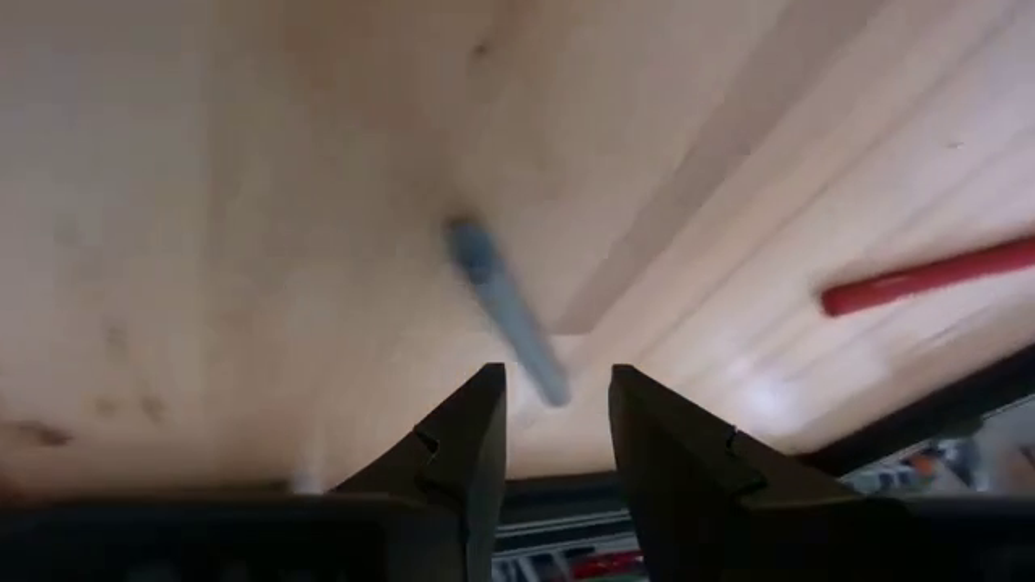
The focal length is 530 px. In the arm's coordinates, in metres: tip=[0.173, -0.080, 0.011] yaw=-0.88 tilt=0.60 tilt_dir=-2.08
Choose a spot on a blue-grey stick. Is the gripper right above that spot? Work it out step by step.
Blue-grey stick: pixel (510, 316)
Where the gripper would land: (535, 296)
Error right in the picture ≈ -0.007 m
Error up in the picture ≈ -0.005 m
Picture right, in the arm's axes = (cos(yaw), sin(yaw)) = (cos(-0.88), sin(-0.88)) = (0.637, -0.771)
Picture up, in the arm's axes = (-sin(yaw), cos(yaw)) = (0.771, 0.637)
Move = error right * picture right + error up * picture up = -0.007 * (0.637, -0.771) + (-0.005) * (0.771, 0.637) = (-0.008, 0.002) m
Goal = tip + move = (0.173, -0.080) + (-0.008, 0.002) = (0.165, -0.078) m
Distance to move = sqrt((-0.008)^2 + 0.002^2) = 0.008 m
Lined up (within 0.02 m)? 0.008 < 0.02, so yes
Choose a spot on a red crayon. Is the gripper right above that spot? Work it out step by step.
Red crayon: pixel (925, 275)
Where the gripper would land: (535, 296)
Error right in the picture ≈ 0.120 m
Error up in the picture ≈ -0.021 m, after correcting for the viewing angle (in raw pixels, the point is above the landing spot)
Picture right, in the arm's axes = (cos(yaw), sin(yaw)) = (cos(-0.88), sin(-0.88)) = (0.637, -0.771)
Picture up, in the arm's axes = (-sin(yaw), cos(yaw)) = (0.771, 0.637)
Move = error right * picture right + error up * picture up = 0.120 * (0.637, -0.771) + (-0.021) * (0.771, 0.637) = (0.060, -0.106) m
Goal = tip + move = (0.173, -0.080) + (0.060, -0.106) = (0.233, -0.186) m
Distance to move = sqrt(0.060^2 + (-0.106)^2) = 0.122 m
Lined up (within 0.02 m)? 0.122 >= 0.02, so no
